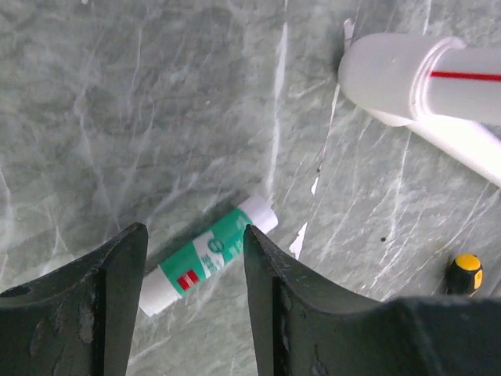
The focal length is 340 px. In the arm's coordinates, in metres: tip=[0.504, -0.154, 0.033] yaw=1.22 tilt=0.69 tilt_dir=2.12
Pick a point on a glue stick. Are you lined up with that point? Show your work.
Glue stick: at (210, 254)
Spot straight below the gripper: (179, 214)
Error right in the picture ≈ 0.011 m
Error up in the picture ≈ -0.019 m
Picture right, in the arm's axes = (cos(yaw), sin(yaw)) = (cos(1.22), sin(1.22)) = (0.344, 0.939)
Picture up, in the arm's axes = (-sin(yaw), cos(yaw)) = (-0.939, 0.344)
Move = error right × picture right + error up × picture up = 0.011 × (0.344, 0.939) + (-0.019) × (-0.939, 0.344) = (0.022, 0.004) m
New position = tip + move = (0.504, -0.154) + (0.022, 0.004) = (0.526, -0.150) m
Length of the move = √(0.022² + 0.004²) = 0.022 m
Lined up (within 0.02 m)? 0.022 ≥ 0.02, so no
